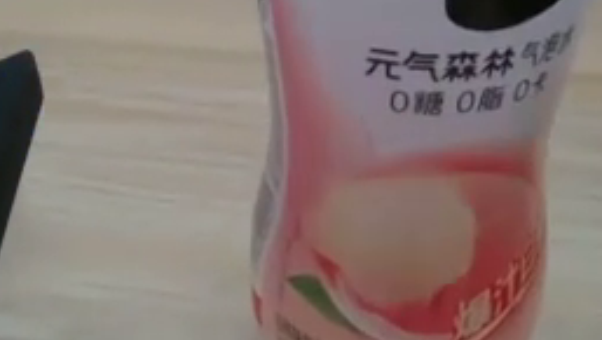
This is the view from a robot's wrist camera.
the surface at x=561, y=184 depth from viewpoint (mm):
258
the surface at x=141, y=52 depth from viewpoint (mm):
321
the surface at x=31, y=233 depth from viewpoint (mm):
244
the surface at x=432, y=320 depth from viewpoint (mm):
145
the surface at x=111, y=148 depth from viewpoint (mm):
274
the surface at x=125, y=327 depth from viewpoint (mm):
217
